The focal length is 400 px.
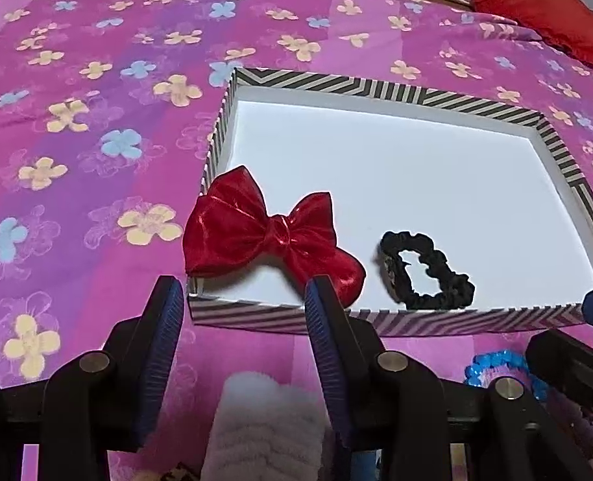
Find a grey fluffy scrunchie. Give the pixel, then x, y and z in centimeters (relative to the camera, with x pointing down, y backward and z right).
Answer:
[261, 461], at (8.9, -14.2, -1.1)

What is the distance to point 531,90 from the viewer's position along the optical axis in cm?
46.8

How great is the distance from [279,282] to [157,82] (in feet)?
0.774

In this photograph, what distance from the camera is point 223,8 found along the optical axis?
48.9cm

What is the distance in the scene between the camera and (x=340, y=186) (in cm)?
30.1

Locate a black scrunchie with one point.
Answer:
[426,270]

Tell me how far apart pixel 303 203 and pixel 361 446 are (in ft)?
0.616

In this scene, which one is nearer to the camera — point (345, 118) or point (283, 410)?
point (283, 410)

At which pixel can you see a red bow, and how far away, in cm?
(271, 241), 22.4 cm

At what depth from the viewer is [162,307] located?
10.1 cm

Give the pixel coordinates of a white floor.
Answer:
[407,163]

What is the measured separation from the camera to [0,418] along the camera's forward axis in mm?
58

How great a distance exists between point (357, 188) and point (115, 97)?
24.1cm

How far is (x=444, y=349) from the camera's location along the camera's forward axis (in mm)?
234

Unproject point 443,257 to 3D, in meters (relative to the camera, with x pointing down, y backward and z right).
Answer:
(0.014, -0.261, 0.101)

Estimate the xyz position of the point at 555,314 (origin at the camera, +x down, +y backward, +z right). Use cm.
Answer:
(5.4, -22.2, 17.2)

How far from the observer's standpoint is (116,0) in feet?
1.634

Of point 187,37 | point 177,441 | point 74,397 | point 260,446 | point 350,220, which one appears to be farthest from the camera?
point 187,37

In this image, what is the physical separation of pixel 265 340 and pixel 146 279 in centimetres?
8.2

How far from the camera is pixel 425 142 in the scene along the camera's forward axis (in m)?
0.349

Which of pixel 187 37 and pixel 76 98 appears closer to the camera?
pixel 76 98

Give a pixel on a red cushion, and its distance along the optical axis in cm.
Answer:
(551, 15), 63.1 cm
